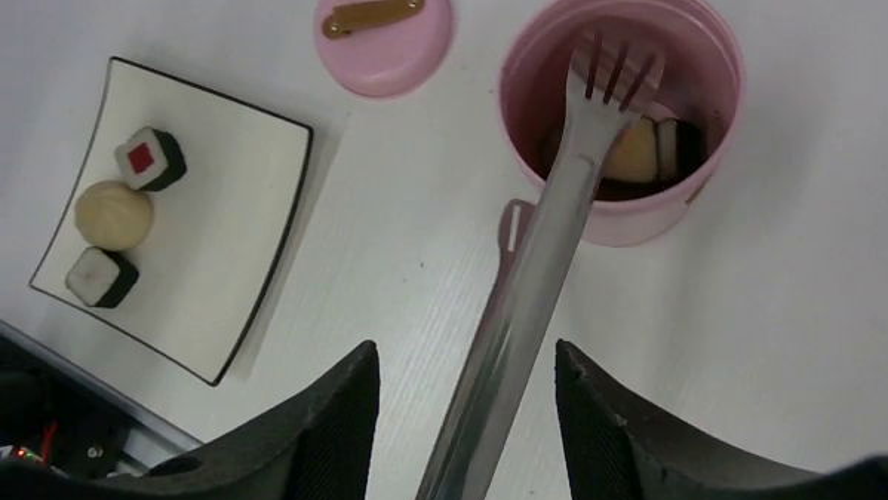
Sweeping the pink lid away from the beige ball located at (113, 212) means moving it which way in the image, right or left? -> right
As the camera sees it, on which side, right or left, is the pink lid free to be touched without a sideways swipe also catching the beige ball? -> right
To centre the plate located at (205, 260) in view, should the wrist camera pan right or left? -> left
Which side of the image, right or left, is nearer to the plate located at (205, 260)? -> left
